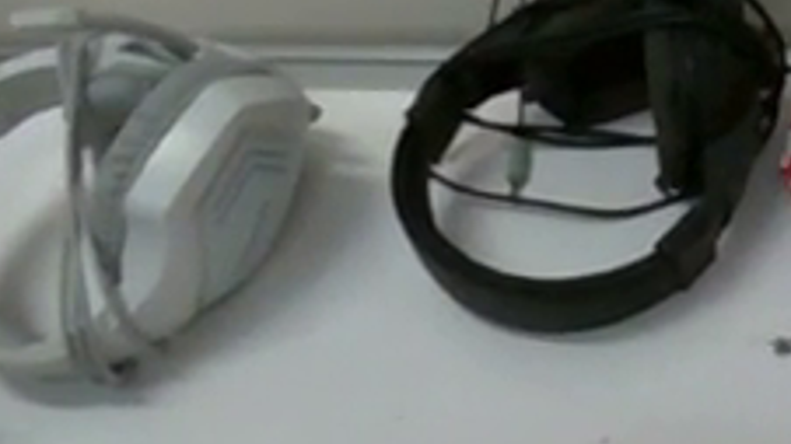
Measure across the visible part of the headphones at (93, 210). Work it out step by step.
True size ≈ 16.9 cm
Endpoints: (38, 377), (155, 25)
Size in pixels = √((155 - 38)² + (377 - 25)²) = 371 px
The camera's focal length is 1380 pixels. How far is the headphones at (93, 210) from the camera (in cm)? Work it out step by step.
Distance from the camera = focal length · true size / size in pixels = 1380 · 16.9 / 371 = 62.9 cm
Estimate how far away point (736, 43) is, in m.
0.560
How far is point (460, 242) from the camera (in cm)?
62.3
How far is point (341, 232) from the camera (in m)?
0.652
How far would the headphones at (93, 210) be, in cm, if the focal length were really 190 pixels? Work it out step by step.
Distance from the camera = focal length · true size / size in pixels = 190 · 16.9 / 371 = 8.7 cm
